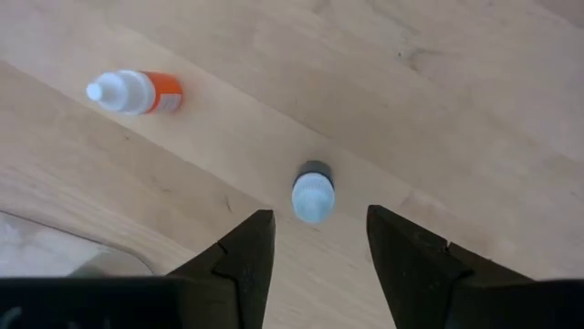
The bottle located at (134, 92) is roughly 0.018 m across.
From the viewpoint of this photo, the bottle located at (134, 92) is 0.114 m away.
